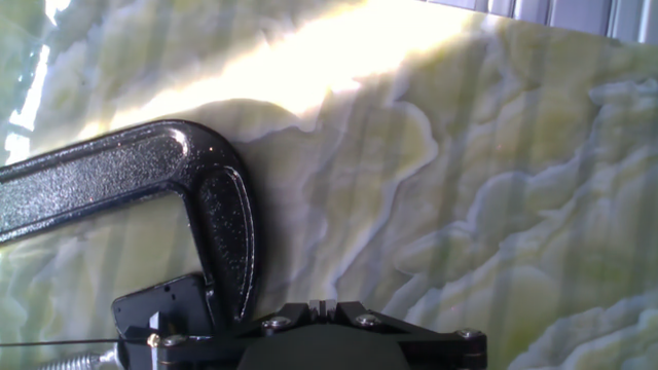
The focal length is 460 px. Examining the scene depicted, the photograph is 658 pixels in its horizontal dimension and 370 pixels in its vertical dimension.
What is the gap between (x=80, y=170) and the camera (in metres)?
0.281

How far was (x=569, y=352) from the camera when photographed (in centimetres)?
28.4

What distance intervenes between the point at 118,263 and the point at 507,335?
9.61 inches

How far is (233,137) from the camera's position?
11.63 inches

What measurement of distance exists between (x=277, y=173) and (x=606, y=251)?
8.23 inches

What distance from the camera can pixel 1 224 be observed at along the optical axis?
281 millimetres

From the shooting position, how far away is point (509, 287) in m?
0.287

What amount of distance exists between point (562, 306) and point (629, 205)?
7.5cm

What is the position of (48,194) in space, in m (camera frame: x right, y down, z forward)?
(-0.170, 0.008, 0.281)

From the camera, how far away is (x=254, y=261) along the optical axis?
0.273 m

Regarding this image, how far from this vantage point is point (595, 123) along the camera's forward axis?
0.291m

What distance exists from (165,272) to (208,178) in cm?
6.7

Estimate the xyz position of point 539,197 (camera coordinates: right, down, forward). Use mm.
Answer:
(129, 11, 289)

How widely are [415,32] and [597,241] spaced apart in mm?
172

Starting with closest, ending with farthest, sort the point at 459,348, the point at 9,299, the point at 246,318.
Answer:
1. the point at 459,348
2. the point at 246,318
3. the point at 9,299

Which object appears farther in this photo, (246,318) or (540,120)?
(540,120)

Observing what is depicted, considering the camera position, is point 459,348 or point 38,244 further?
point 38,244

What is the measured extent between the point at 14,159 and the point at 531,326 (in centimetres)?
33.9

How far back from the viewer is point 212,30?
0.983 ft

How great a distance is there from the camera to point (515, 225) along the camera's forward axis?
0.289m

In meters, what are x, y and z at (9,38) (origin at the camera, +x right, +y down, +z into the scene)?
(-0.209, -0.092, 0.301)

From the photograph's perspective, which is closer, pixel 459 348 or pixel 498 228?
pixel 459 348

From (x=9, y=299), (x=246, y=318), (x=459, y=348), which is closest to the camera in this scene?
(x=459, y=348)
